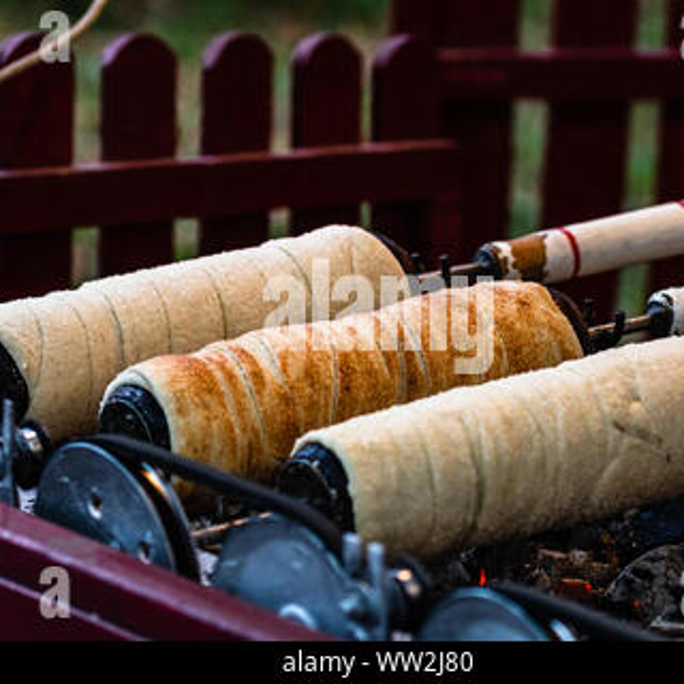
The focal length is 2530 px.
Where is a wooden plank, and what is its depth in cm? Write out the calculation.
Pixel: (26, 148)
Edges: (26, 296), (33, 33)
Size in the image = sqrt((33 - 26)^2 + (296 - 33)^2) = 263 px
True size: about 26.7 cm
Depth = focal length * true size / size in the image = 2530 * 26.7 / 263 = 256.8 cm
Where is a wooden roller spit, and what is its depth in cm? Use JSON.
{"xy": [541, 447], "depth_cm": 157.1}
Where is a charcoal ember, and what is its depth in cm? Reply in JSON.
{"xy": [648, 584], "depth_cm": 169.3}
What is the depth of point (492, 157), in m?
3.161
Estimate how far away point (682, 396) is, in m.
1.636
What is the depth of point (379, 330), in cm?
169.1
